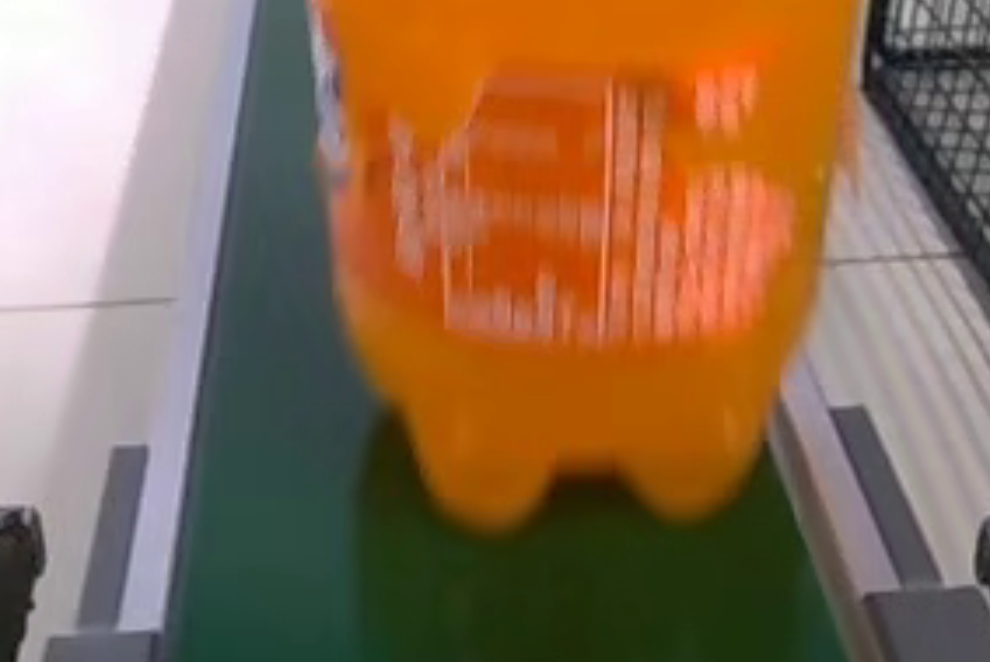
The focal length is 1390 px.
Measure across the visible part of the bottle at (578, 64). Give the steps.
Real size ≈ 6.2 cm
Edges: (320, 64), (848, 64)
Size in the image = 848 − 320 = 528 px
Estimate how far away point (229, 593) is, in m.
0.171
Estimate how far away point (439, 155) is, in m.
0.159
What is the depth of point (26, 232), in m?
0.384
